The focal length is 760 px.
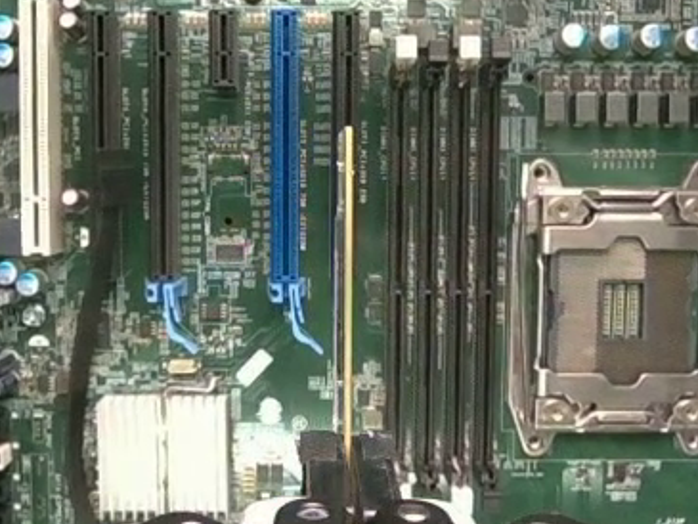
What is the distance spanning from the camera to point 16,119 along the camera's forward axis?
24.8 cm

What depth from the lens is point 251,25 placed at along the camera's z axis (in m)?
0.250

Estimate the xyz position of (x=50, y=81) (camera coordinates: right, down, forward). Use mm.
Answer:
(-98, -59, 238)

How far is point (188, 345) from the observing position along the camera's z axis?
0.798 ft

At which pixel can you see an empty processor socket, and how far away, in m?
(624, 312), 0.267 m

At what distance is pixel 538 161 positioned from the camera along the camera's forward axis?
0.261 meters

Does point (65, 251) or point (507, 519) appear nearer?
point (65, 251)

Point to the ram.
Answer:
(349, 312)

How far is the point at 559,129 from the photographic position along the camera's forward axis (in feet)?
0.853

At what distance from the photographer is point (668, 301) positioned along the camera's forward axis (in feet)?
0.874

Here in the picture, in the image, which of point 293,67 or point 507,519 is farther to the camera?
point 507,519

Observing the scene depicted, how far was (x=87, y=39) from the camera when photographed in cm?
24.0

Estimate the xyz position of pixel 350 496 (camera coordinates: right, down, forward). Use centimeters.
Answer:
(0.0, 3.9, 12.8)

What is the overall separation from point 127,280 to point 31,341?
0.040 metres

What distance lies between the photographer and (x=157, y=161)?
24.4 centimetres

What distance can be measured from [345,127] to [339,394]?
9.2 cm

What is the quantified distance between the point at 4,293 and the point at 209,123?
0.089 metres

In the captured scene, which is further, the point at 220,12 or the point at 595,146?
the point at 595,146

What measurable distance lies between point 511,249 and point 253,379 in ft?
0.326
